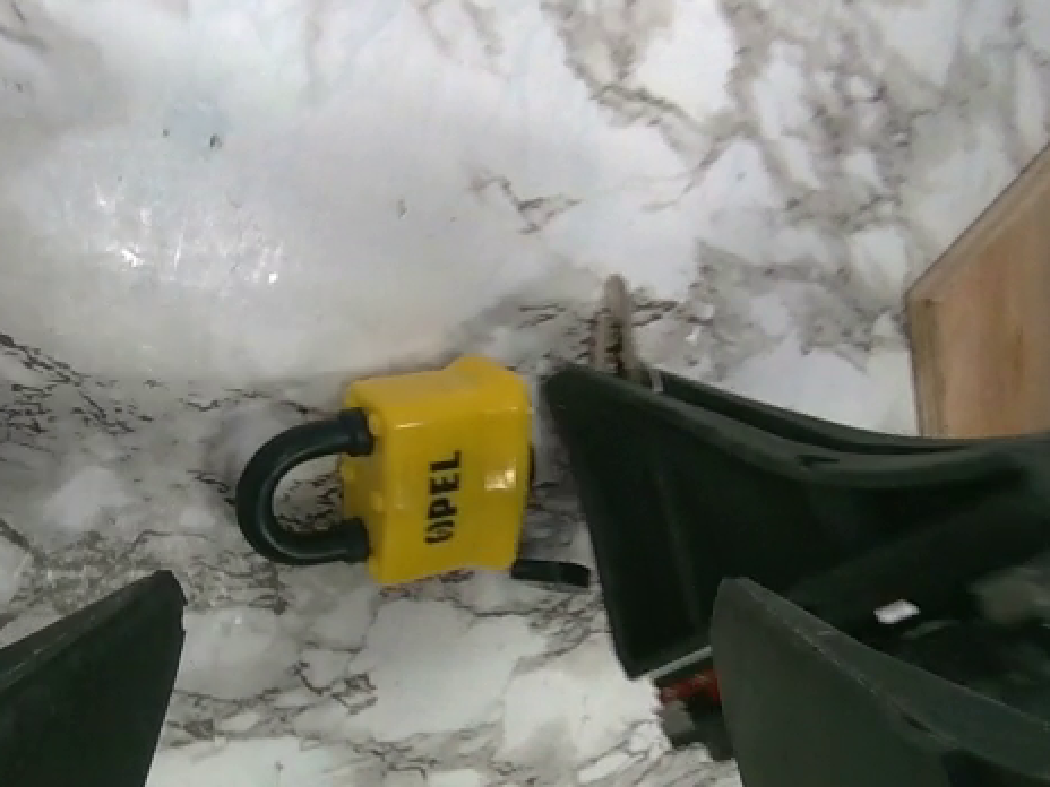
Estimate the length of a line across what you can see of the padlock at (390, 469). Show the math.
Actual size ~ 6.3 cm
Opposite edges: (245, 468), (533, 471)
Size in the image = sqrt((533 - 245)**2 + (471 - 468)**2) = 288 px
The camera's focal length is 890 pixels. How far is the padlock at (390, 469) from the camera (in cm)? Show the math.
Depth = focal length * actual size / size in the image = 890 * 6.3 / 288 = 19.5 cm
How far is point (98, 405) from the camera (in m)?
0.170
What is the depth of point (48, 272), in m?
0.158
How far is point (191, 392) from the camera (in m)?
0.180
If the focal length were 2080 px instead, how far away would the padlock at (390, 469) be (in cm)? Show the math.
Depth = focal length * actual size / size in the image = 2080 * 6.3 / 288 = 45.5 cm
